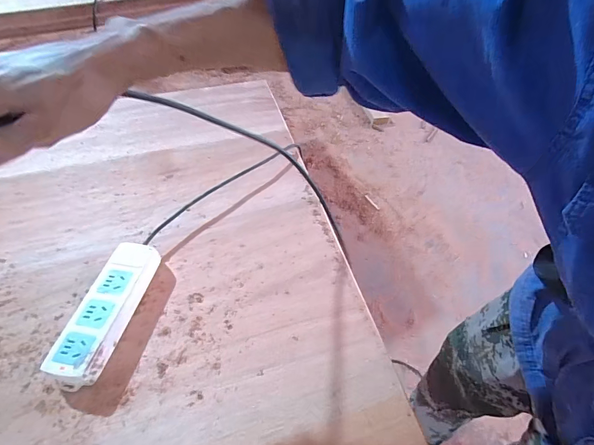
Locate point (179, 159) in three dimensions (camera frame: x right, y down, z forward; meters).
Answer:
(-0.204, -0.109, 0.633)

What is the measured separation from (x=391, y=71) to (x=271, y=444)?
15.13 inches

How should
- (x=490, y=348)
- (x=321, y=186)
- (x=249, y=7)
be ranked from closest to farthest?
(x=249, y=7)
(x=490, y=348)
(x=321, y=186)

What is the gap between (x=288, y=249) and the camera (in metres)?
0.518

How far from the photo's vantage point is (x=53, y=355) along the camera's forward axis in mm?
402

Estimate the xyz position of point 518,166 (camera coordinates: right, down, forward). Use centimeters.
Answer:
(17.7, -4.5, 26.5)

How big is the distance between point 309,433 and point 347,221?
1363 mm

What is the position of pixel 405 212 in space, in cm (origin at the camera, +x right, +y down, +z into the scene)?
(53.2, -5.0, 167.8)

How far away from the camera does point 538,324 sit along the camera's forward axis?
1.434 ft

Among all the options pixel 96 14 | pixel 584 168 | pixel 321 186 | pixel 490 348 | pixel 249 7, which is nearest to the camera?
pixel 584 168

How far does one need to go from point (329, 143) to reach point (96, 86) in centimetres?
183.1

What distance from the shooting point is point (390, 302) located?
1435mm

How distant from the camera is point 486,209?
1558mm

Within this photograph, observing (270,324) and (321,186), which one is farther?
(321,186)

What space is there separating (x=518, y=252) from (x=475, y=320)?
1.140m

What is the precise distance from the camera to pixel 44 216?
56.1cm

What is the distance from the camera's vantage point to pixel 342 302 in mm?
464

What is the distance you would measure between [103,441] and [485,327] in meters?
0.534

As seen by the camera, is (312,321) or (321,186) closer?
(312,321)

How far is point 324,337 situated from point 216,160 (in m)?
0.365

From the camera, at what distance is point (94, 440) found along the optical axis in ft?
1.247

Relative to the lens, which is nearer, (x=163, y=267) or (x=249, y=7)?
(x=249, y=7)

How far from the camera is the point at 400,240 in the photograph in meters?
1.595
